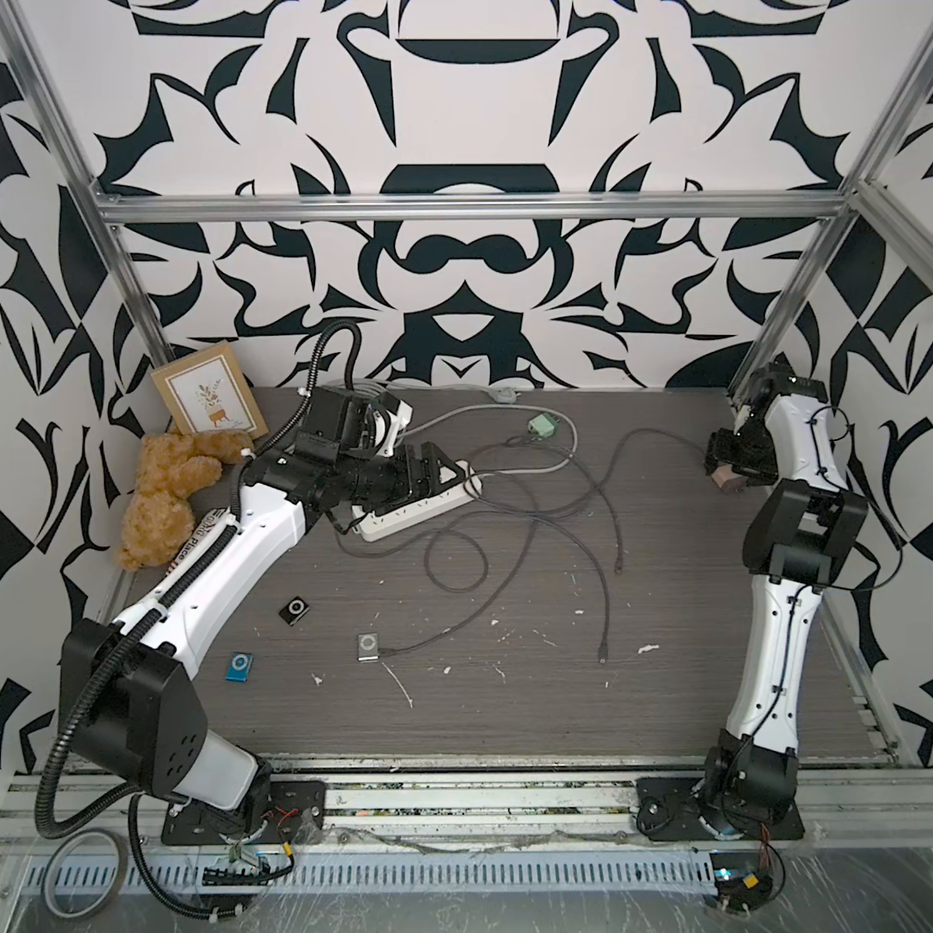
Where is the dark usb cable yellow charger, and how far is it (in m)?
(540, 516), 1.030 m
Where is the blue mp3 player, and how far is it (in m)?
(239, 665), 0.867 m
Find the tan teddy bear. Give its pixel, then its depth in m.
(173, 467), 0.988 m
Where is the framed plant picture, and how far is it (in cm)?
(206, 391), 107.0 cm
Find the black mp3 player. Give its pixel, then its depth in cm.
(295, 609), 91.8 cm
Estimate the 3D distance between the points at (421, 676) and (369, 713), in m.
0.089
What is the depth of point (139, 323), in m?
1.094
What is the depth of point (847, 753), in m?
0.803
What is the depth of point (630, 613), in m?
0.934
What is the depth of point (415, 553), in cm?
100.0
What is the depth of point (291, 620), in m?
0.911
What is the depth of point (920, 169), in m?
0.812
